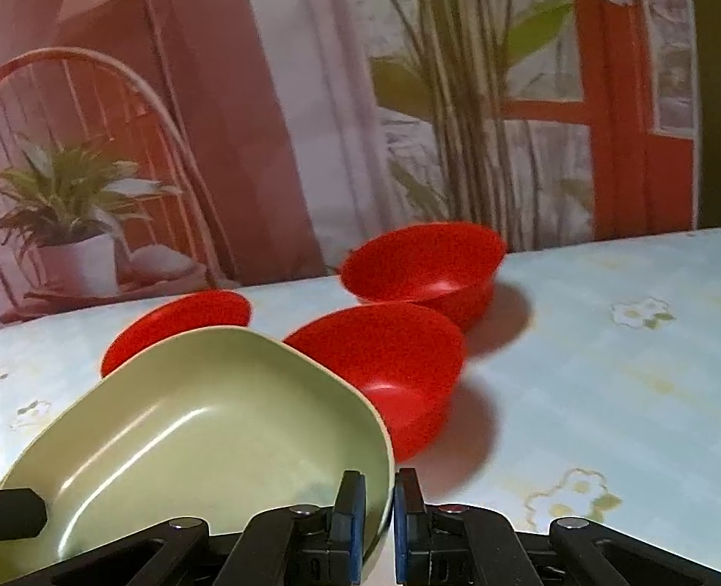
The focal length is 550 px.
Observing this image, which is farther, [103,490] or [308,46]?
[308,46]

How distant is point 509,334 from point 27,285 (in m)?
0.701

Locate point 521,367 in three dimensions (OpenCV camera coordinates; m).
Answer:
(0.102, 0.046, 0.335)

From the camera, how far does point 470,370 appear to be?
13.62 inches

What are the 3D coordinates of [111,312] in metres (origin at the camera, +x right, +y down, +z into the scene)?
(-0.281, 0.017, 0.574)

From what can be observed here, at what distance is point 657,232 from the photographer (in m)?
0.484

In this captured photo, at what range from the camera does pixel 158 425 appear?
0.207 metres

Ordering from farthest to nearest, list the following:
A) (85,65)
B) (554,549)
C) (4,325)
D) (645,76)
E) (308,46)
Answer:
(4,325) → (85,65) → (308,46) → (645,76) → (554,549)

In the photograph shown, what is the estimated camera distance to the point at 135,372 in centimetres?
20.9

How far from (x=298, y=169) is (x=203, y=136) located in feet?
0.359

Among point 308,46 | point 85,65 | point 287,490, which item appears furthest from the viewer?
point 85,65

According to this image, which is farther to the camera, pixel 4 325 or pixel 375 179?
pixel 4 325

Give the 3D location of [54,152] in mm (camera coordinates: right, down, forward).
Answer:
(-376, -183, 589)

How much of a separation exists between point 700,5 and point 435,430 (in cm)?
43.3

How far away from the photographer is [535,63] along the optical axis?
43.8 cm

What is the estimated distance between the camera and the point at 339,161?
0.540 m

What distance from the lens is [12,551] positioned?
0.515 feet

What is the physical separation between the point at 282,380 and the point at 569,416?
17.6cm

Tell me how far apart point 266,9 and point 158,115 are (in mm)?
167

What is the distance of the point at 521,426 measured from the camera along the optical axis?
292mm

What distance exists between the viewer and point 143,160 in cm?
57.6

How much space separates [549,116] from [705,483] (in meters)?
0.348

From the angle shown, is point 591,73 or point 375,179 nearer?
point 591,73
